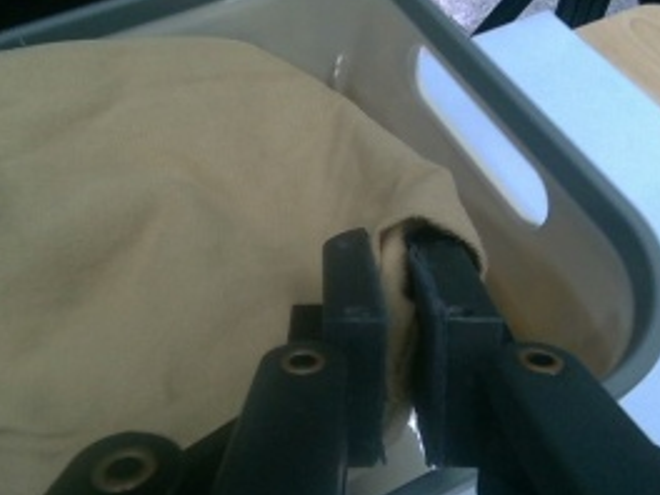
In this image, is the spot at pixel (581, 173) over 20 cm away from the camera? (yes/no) no
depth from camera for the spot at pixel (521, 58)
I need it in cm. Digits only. 30.0
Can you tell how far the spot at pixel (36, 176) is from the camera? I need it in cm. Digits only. 18.0
